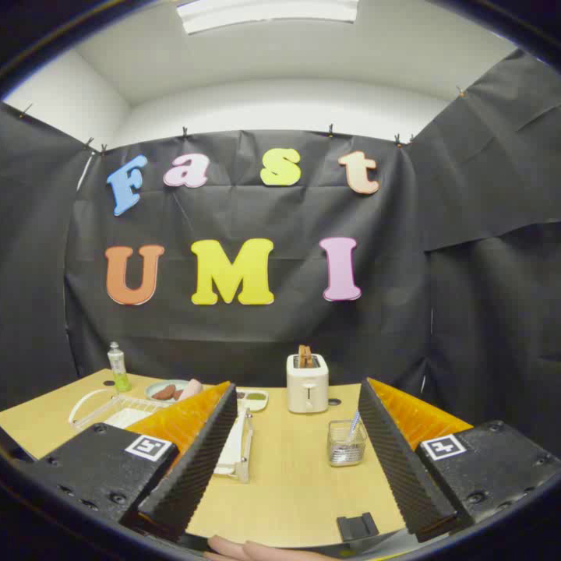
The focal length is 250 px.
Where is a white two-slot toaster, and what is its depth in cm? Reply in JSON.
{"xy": [307, 383], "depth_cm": 66.2}
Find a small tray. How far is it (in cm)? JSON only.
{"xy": [252, 399], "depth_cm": 73.3}
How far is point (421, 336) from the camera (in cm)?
104.1
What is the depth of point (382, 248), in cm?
108.7
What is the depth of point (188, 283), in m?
0.969
